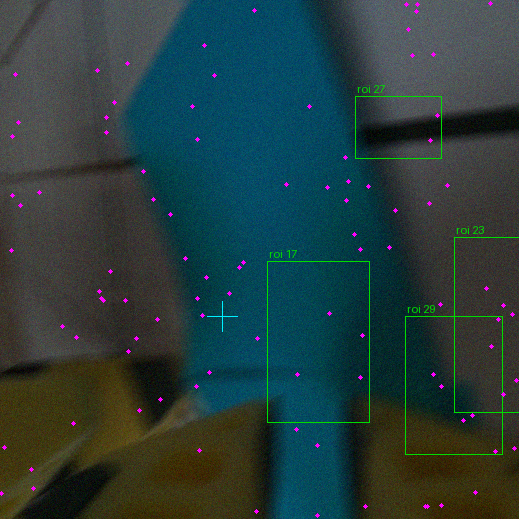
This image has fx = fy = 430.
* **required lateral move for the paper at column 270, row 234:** Left.
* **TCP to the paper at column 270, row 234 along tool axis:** 3.5 centimetres.
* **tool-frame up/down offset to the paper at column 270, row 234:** Up: 2.9 centimetres.
